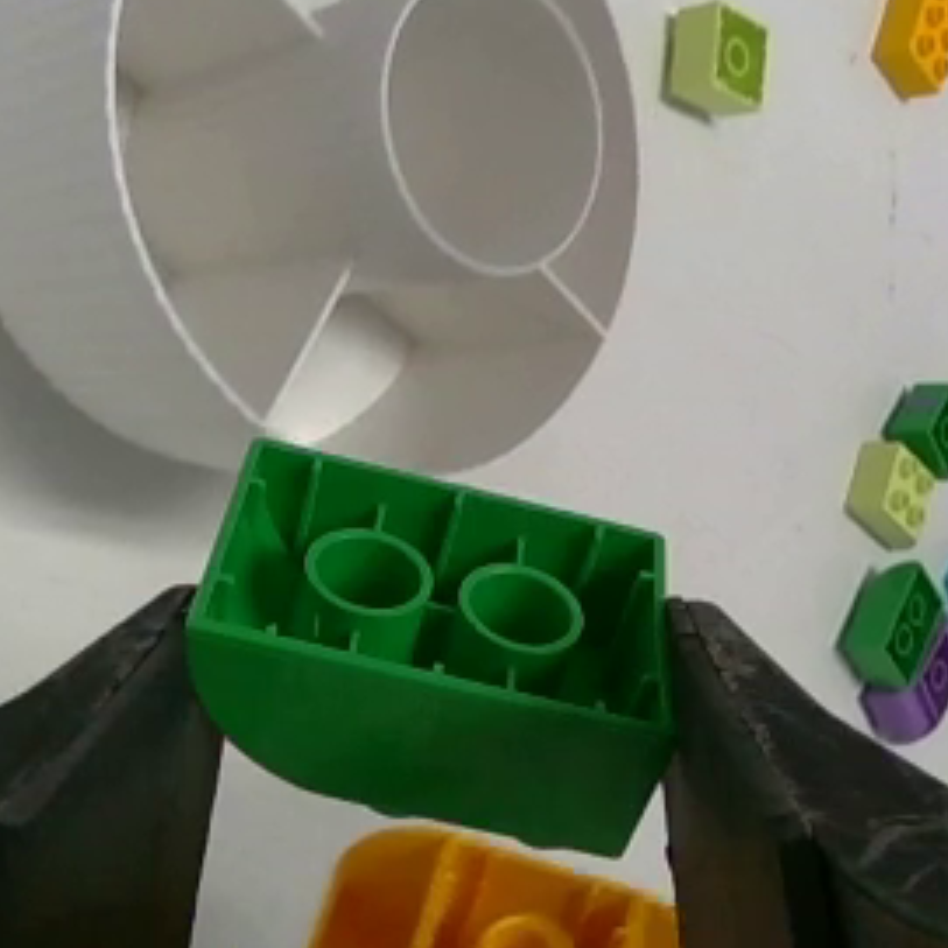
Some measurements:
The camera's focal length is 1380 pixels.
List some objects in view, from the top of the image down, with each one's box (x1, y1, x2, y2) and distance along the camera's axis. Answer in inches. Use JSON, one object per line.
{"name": "light green toy brick", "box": [665, 0, 766, 115], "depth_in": 19.4}
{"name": "light green toy brick", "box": [847, 441, 938, 549], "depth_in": 23.2}

